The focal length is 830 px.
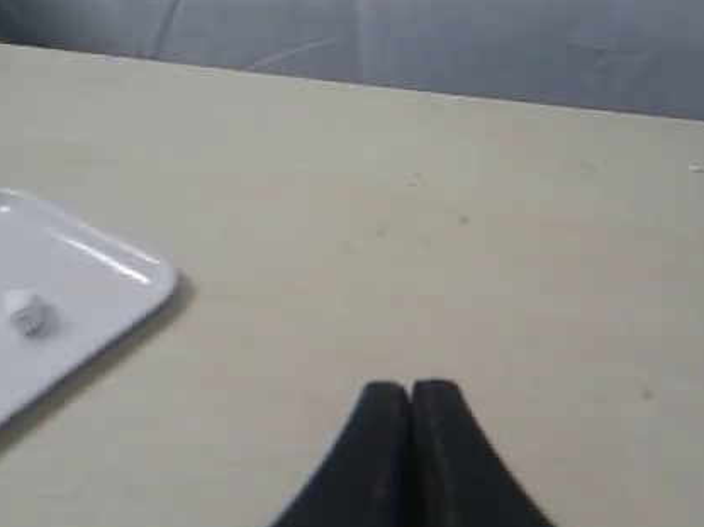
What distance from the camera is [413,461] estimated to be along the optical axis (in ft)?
0.316

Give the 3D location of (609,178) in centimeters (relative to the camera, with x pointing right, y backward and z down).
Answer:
(19.5, -61.7, -6.4)

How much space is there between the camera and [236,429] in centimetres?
44.6

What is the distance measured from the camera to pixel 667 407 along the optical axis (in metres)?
0.443

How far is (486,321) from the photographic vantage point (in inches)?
19.71

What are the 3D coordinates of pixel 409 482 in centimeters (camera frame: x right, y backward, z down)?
(0.7, -9.7, 2.5)

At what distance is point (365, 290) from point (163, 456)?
15.9 centimetres

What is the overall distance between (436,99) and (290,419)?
0.373m

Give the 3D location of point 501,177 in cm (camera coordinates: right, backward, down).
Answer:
(11.3, -62.3, -6.5)

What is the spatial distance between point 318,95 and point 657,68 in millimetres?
330

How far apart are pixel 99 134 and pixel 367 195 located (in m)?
0.236

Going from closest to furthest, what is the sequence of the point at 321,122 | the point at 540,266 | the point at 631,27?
the point at 540,266
the point at 321,122
the point at 631,27

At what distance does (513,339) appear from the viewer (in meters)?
0.488

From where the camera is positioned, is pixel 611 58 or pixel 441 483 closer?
pixel 441 483

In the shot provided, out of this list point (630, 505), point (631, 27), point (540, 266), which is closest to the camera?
point (630, 505)

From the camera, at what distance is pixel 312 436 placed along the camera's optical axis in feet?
1.445

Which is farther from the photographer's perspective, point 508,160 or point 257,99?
point 257,99

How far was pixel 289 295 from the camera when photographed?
52.7cm

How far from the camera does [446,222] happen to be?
0.580m

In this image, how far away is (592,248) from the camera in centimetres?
55.2

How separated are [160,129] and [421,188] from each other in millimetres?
230

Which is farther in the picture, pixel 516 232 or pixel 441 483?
pixel 516 232

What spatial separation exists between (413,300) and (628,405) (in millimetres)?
143
